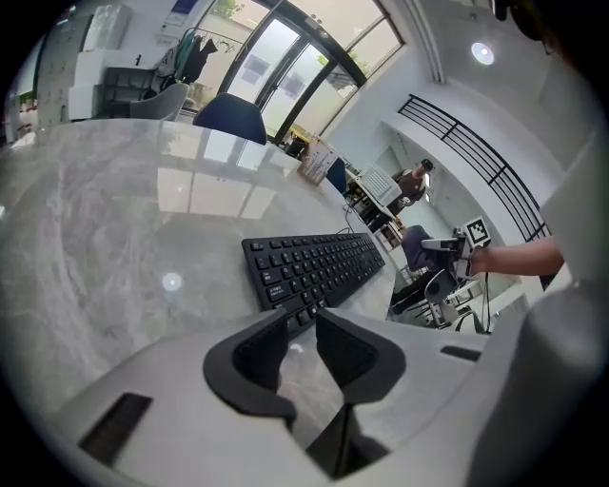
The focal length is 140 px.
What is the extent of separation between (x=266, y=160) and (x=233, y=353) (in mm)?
482

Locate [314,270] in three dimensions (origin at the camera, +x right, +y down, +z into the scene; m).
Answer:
(0.018, 0.046, 0.208)

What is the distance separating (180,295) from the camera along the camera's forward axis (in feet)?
0.347

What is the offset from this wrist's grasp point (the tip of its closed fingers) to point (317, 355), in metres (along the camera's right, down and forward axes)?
(0.010, 0.089, 0.038)

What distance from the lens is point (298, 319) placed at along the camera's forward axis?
0.149 metres

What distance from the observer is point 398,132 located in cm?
303.4

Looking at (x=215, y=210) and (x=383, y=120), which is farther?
(x=383, y=120)

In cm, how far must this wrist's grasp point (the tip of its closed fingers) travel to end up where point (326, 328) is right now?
2.3

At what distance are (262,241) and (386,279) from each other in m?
0.408

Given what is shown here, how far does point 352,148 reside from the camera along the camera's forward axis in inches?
143.41

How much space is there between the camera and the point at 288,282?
6.66 inches

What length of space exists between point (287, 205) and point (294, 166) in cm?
29.1

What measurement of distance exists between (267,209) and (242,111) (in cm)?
81.8

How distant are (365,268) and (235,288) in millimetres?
282

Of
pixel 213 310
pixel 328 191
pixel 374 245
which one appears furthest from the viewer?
pixel 328 191

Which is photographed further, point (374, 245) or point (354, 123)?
point (354, 123)

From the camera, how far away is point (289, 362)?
126 mm

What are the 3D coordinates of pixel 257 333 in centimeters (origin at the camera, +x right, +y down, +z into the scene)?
(-2.6, 5.4, 7.2)

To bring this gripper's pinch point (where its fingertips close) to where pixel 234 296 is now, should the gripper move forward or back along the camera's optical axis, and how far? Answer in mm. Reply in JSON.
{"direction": "forward", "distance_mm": 29}

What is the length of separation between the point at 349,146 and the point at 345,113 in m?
0.944

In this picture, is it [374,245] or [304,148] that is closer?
[374,245]

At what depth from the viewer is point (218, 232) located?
172 mm

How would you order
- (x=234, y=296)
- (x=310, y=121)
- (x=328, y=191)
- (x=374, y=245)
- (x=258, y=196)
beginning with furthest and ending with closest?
(x=310, y=121), (x=328, y=191), (x=374, y=245), (x=258, y=196), (x=234, y=296)

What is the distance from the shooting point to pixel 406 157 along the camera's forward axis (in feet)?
13.359

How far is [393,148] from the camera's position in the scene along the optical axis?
403.7 cm

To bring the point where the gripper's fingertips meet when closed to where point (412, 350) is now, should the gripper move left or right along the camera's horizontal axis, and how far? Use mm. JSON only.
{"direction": "right", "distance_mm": 41}

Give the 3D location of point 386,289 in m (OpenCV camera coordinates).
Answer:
(0.241, 0.143, 0.364)
